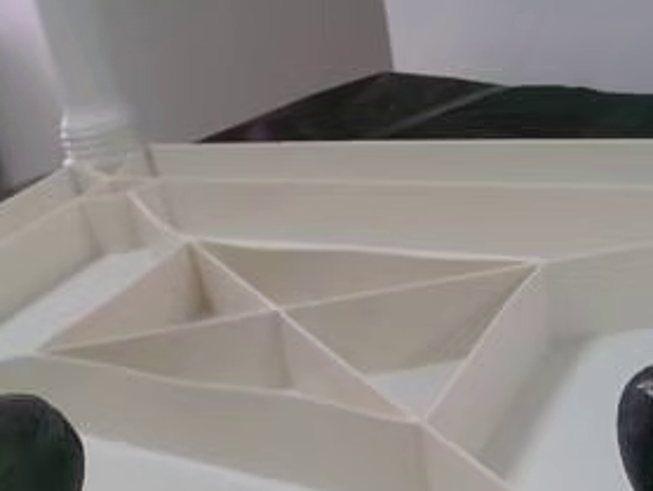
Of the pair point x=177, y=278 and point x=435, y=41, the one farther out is point x=435, y=41.
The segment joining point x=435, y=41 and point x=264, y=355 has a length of 25 inches.
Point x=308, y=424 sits 10 inches from the camera.
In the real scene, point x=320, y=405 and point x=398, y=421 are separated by 1 inch, point to point.
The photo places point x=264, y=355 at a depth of 13 inches.
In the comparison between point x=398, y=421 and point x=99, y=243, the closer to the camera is point x=398, y=421.
